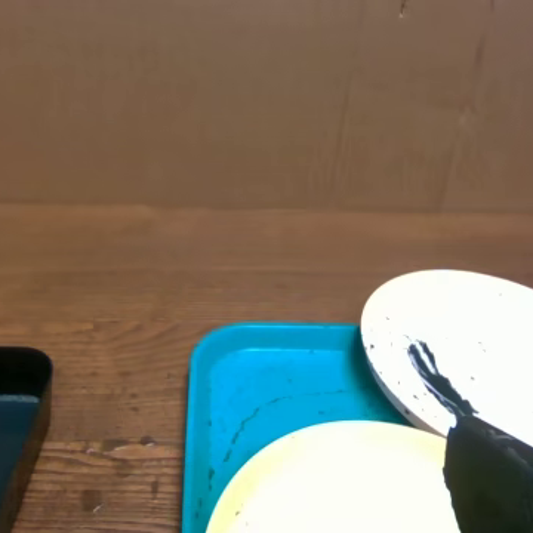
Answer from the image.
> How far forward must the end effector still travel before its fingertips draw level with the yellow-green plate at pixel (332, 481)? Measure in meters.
0.118 meters
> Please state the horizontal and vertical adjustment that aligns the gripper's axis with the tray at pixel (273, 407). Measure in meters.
0.040 meters right, 0.152 meters down
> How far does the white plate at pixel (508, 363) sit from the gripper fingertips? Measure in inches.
13.3 inches
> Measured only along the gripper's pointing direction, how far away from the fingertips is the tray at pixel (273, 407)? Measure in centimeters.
17.5 centimeters
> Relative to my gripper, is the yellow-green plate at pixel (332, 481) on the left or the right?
Right
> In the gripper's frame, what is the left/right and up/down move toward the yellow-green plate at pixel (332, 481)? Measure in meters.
0.067 meters right, 0.154 meters down
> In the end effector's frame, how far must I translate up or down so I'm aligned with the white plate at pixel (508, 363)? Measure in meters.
0.145 meters down
